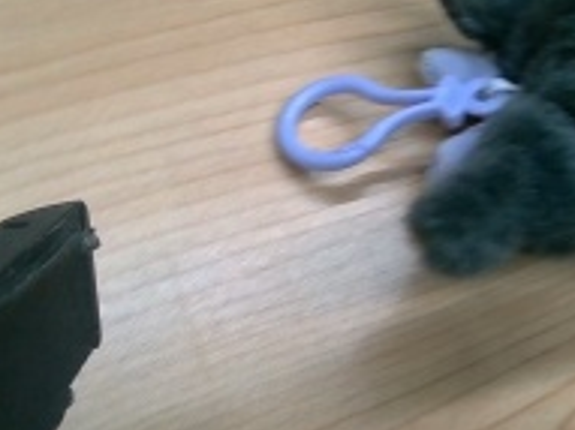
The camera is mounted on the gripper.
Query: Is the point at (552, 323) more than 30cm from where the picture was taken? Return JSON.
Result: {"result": false}
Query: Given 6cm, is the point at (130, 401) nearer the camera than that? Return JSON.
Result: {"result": false}
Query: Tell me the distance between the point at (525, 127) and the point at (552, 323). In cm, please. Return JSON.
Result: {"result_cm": 4.5}
